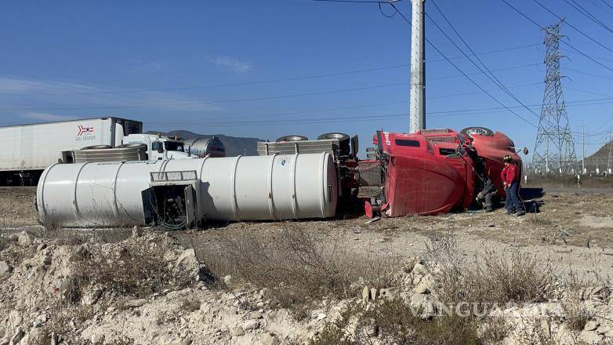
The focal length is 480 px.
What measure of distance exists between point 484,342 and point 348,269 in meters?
2.02

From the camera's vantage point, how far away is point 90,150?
1592cm

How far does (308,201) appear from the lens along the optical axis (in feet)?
40.9

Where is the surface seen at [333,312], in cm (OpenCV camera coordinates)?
(27, 138, 471)

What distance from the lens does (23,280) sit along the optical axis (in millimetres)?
6422

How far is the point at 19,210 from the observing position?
17.0 metres

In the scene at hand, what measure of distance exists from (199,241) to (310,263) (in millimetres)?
5283

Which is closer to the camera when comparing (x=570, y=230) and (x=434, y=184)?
(x=570, y=230)

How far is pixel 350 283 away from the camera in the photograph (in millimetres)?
5328

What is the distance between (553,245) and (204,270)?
6.24 meters

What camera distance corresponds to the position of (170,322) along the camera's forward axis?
5133 millimetres

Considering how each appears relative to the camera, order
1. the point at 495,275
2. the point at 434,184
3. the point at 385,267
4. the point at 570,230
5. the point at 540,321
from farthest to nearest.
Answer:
the point at 434,184, the point at 570,230, the point at 385,267, the point at 495,275, the point at 540,321

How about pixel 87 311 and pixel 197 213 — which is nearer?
pixel 87 311

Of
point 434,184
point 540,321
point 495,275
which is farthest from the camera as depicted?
point 434,184

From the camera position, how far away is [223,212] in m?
12.9

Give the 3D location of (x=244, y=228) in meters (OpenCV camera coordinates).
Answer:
(-1.61, 1.47, 12.47)

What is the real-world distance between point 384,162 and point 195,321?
8925 millimetres

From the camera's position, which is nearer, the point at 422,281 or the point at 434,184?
the point at 422,281

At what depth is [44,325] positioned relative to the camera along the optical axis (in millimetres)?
5480

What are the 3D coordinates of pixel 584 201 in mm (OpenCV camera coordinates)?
(7633, 786, 13086)

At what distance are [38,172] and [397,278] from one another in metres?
30.4

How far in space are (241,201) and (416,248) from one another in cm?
544

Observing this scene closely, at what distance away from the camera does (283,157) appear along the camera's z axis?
12977mm
